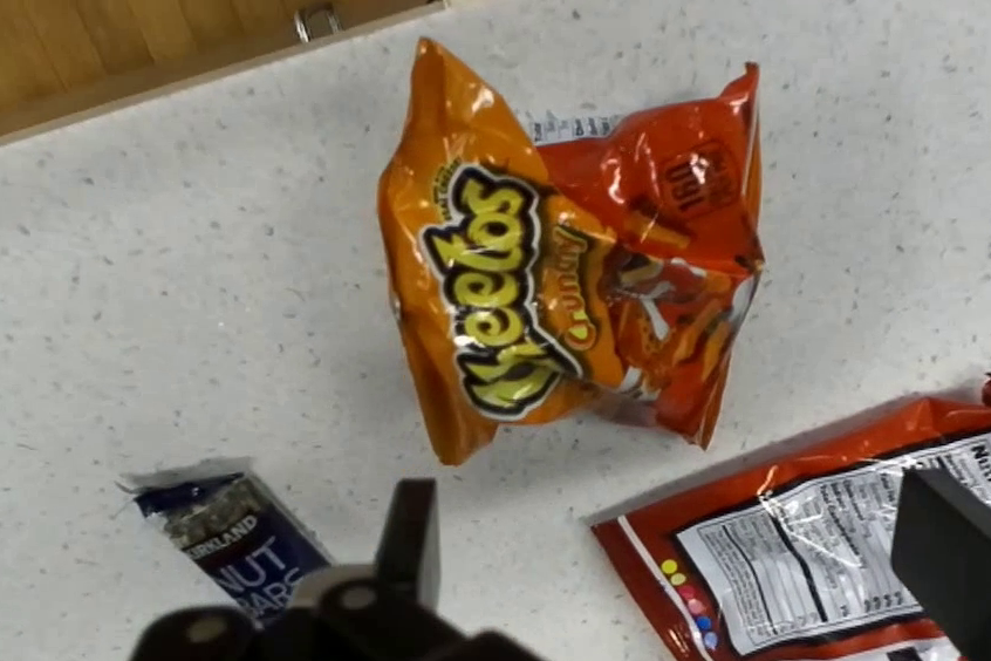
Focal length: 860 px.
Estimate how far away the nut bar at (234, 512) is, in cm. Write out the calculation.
Actual span ≈ 3.5 cm
Edges: (189, 558), (264, 483)
Span in the image = sqrt((264 - 189)^2 + (558 - 483)^2) = 106 px
Depth = focal length * actual span / span in the image = 860 * 3.5 / 106 = 28.4 cm
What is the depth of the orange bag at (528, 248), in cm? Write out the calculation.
Actual span ≈ 9.9 cm
Edges: (386, 253), (759, 242)
Span in the image = sqrt((759 - 386)^2 + (253 - 242)^2) = 373 px
Depth = focal length * actual span / span in the image = 860 * 9.9 / 373 = 22.8 cm
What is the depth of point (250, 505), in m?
0.29
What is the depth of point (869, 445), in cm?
28.0
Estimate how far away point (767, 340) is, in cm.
27.8
